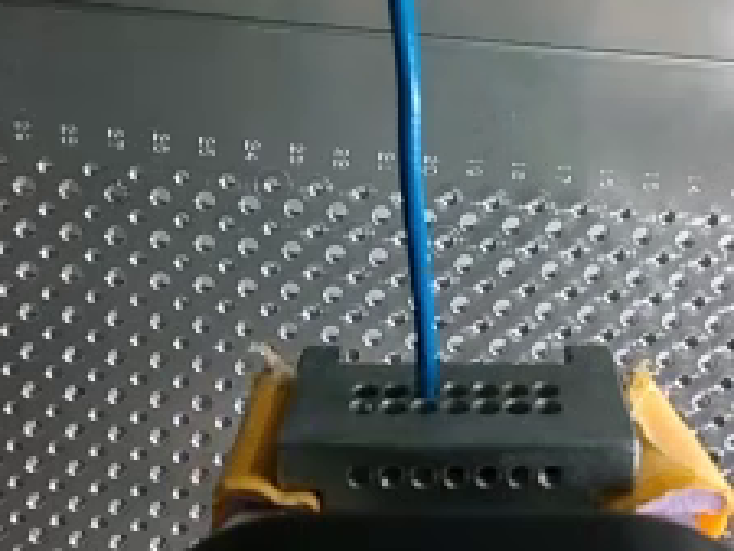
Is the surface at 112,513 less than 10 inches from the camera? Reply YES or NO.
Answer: NO
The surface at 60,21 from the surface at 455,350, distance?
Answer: 9.0 inches
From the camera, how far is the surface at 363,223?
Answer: 17.7 inches
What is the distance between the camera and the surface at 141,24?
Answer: 16.9 inches
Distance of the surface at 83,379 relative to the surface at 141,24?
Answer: 6.7 inches
